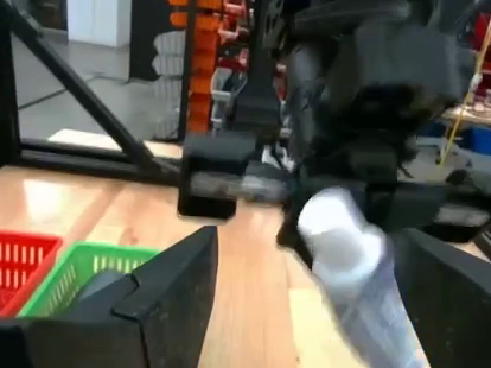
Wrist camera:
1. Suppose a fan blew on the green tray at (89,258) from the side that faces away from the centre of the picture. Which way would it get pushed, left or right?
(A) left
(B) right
B
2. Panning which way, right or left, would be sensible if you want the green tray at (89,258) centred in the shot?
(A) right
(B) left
B
